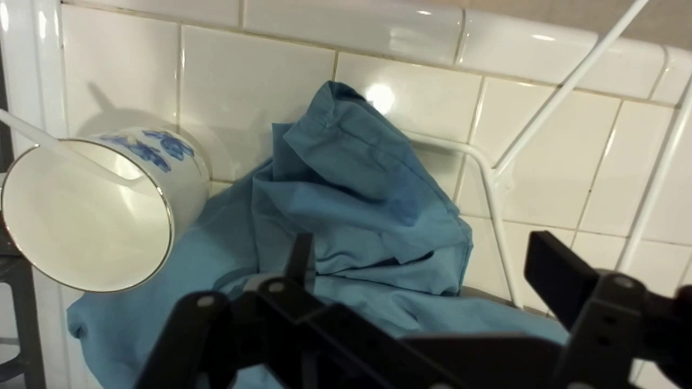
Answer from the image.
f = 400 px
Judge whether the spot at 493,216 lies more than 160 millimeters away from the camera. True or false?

True.

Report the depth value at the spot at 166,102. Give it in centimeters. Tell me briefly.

The spot at 166,102 sits 30 centimeters from the camera.

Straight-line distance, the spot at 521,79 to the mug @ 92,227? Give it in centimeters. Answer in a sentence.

The spot at 521,79 and the mug @ 92,227 sit about 30 centimeters from each other.

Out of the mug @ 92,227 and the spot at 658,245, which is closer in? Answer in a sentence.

Of the two, the mug @ 92,227 and the spot at 658,245, the one nearest the camera is the mug @ 92,227.

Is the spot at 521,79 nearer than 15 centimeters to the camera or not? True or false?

False.

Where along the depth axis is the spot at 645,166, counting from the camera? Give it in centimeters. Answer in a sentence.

Looking through the camera, the spot at 645,166 is about 32 centimeters away.

